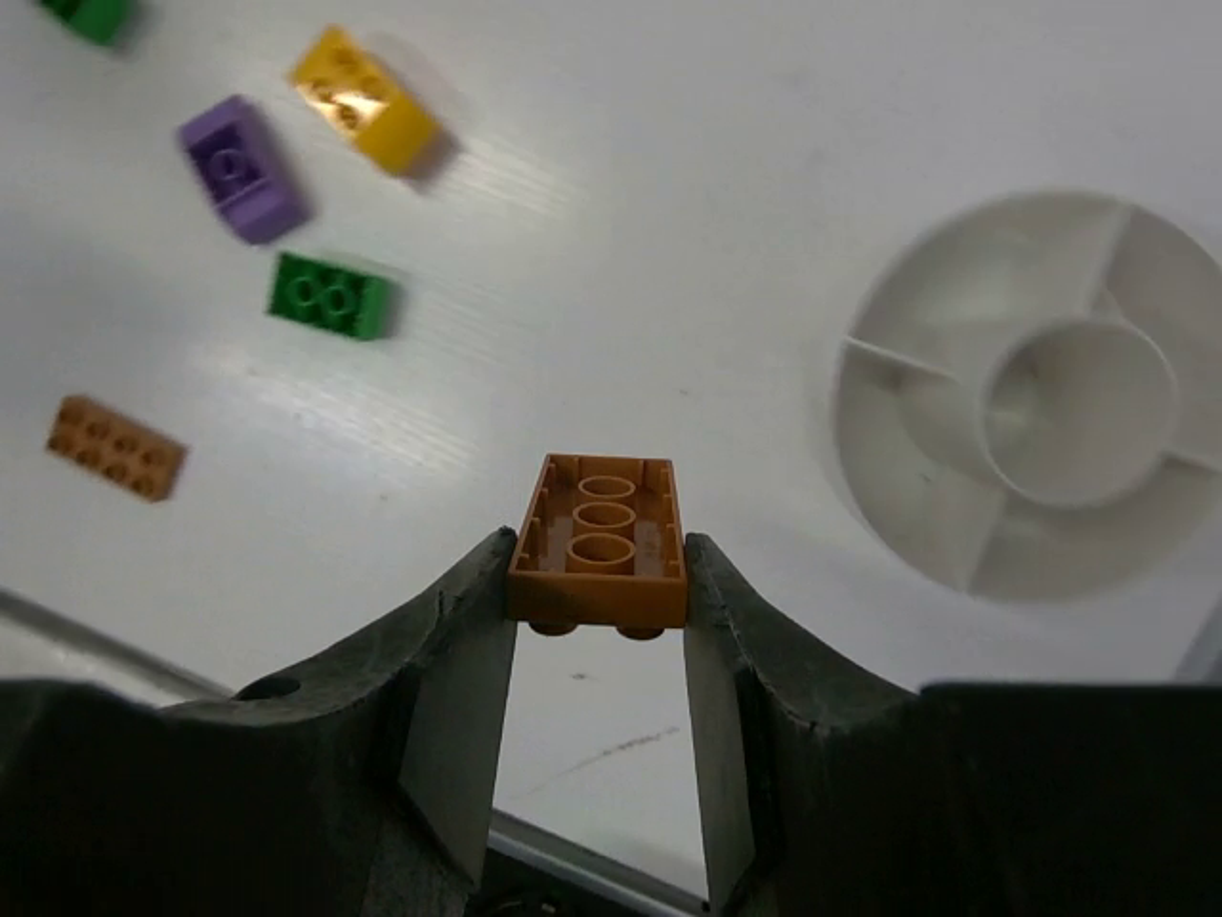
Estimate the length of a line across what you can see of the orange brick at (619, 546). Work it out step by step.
Physical size ≈ 3.1 cm
Edge pixels: (517, 542), (681, 549)
Size in the image = √((681 − 517)² + (549 − 542)²) = 164 px
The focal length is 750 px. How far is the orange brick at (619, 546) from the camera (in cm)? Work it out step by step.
Distance from the camera = focal length × physical size / size in the image = 750 × 3.1 / 164 = 14.2 cm
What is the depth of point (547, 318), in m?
0.36
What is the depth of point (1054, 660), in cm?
36.9
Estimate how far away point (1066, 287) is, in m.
0.27
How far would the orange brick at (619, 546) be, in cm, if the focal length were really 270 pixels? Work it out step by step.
Distance from the camera = focal length × physical size / size in the image = 270 × 3.1 / 164 = 5.1 cm
